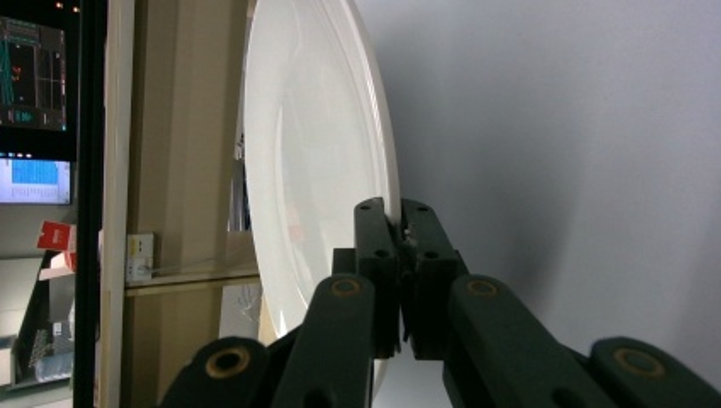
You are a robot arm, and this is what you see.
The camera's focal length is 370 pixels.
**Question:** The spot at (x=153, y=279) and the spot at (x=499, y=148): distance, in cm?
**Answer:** about 133.5 cm

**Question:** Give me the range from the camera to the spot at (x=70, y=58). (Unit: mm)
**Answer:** about 1281 mm

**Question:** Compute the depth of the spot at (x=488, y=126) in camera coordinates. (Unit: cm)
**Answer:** about 13.5 cm

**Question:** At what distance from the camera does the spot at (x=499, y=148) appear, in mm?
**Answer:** about 131 mm

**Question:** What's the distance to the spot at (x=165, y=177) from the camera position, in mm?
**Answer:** about 1172 mm

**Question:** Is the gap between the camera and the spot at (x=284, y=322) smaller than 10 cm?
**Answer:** no

